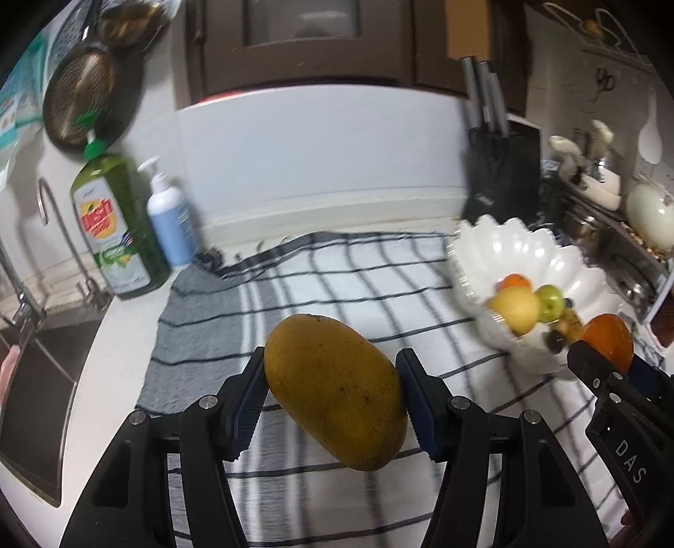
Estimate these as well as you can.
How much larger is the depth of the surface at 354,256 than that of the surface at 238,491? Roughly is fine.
9 inches
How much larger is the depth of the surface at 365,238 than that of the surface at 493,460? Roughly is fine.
10 inches
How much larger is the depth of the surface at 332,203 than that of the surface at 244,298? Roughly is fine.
4 inches
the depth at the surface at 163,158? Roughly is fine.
12 inches
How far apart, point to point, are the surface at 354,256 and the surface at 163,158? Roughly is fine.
14 inches
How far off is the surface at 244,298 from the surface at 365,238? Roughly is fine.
8 inches
